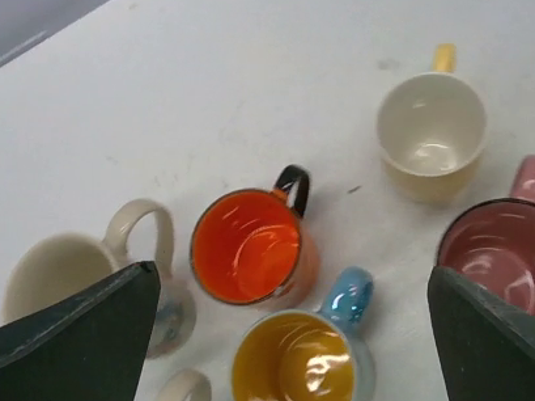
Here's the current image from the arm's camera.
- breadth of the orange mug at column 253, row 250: 9.1 centimeters
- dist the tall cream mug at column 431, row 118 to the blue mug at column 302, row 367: 22.7 centimeters
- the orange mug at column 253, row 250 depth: 46.1 centimeters
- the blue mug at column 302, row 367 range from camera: 42.5 centimeters
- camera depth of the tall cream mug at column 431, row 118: 40.8 centimeters
